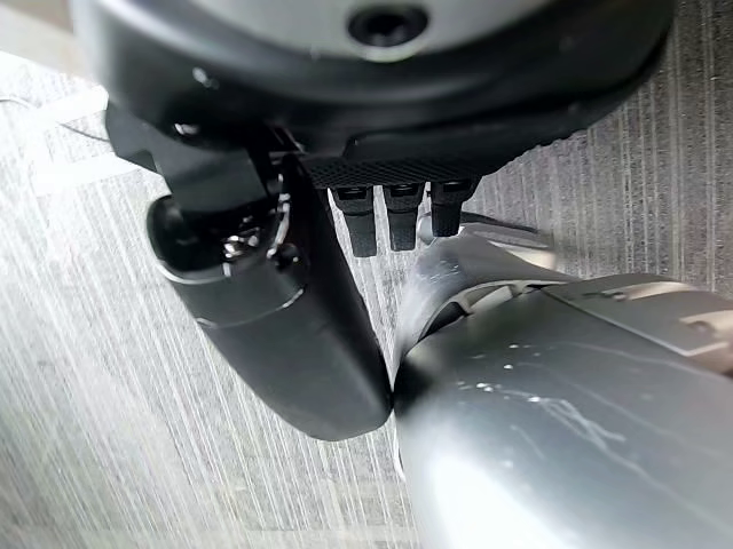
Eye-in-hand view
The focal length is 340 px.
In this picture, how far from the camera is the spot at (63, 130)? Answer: From where the picture was taken, the spot at (63, 130) is about 68.7 centimeters away.
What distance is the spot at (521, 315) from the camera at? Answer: From where the picture was taken, the spot at (521, 315) is about 10.1 centimeters away.
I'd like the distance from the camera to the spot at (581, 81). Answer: The distance from the camera to the spot at (581, 81) is 5.0 centimeters.
